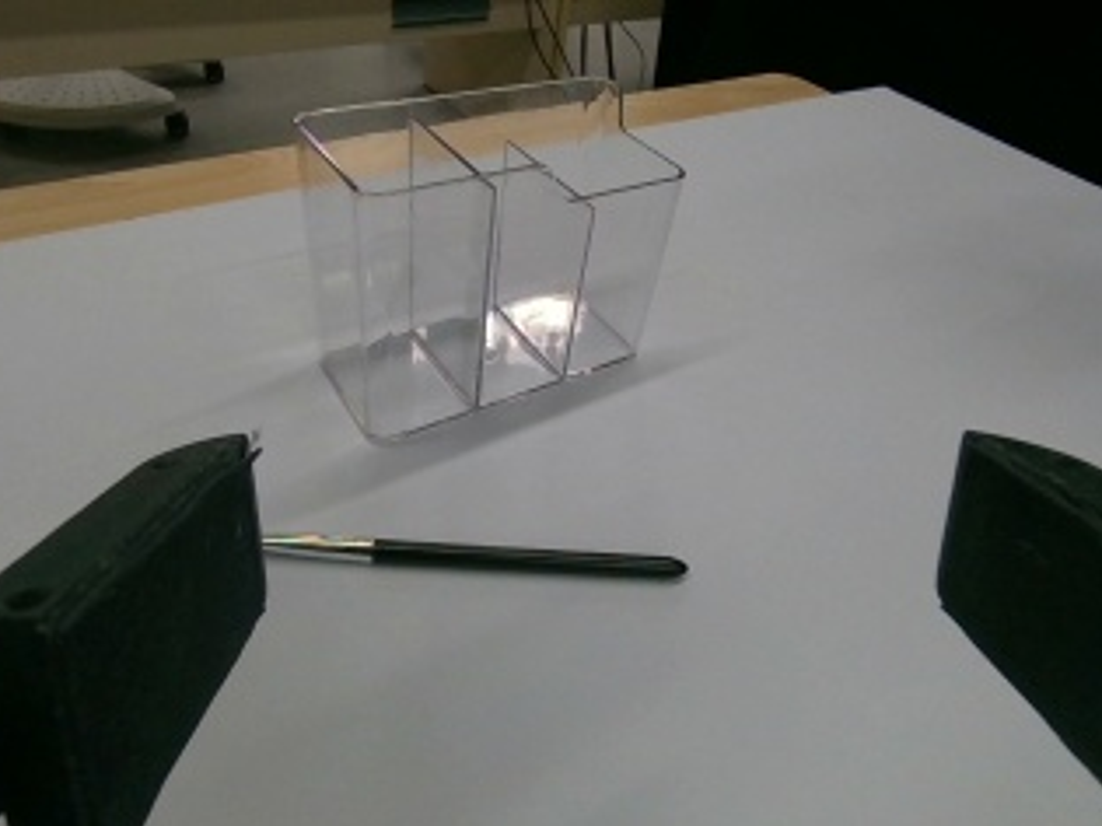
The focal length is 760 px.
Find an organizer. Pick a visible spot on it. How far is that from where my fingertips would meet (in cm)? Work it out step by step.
Where the fingertips would meet: pixel (587, 470), depth ≈ 11.4 cm
Organizer: pixel (488, 194), depth ≈ 23.2 cm
Forward = object depth - fingertip depth = 23.2 - 11.4 = 11.8 cm
Right of the fingertips ≈ -2.0 cm
Down from the fingertips ≈ -7.6 cm
Total distance = √(forward² + right² + down²) = √(11.8² + (-2.0)² + (-7.6)²) = 14.2 cm
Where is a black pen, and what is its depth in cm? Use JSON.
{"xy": [383, 551], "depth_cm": 24.3}
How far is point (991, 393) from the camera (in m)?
0.342
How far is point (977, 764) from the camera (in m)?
0.214
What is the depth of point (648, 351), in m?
0.339
